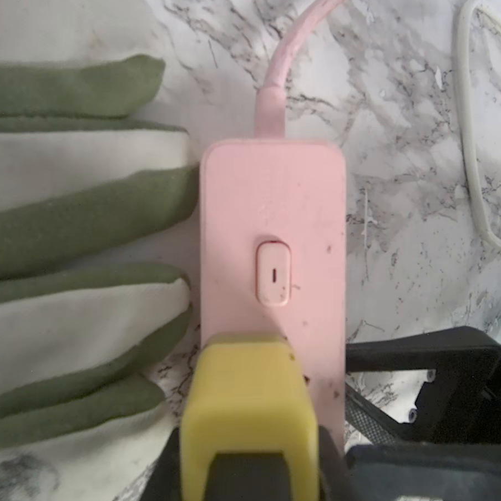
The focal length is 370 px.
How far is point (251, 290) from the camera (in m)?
0.10
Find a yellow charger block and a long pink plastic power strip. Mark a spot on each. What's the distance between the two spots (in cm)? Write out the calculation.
Yellow charger block: at (247, 412), depth ~ 6.5 cm
Long pink plastic power strip: at (299, 31), depth ~ 14.4 cm
Offset in the image plane ~ 10.3 cm
Depth offset = 14.4 - 6.5 = 7.9 cm
Total distance = sqrt(offset in the image plane**2 + depth offset**2) = sqrt(10.3**2 + 7.9**2) = 13.0 cm
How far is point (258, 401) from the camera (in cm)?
6.6
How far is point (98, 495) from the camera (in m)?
0.10
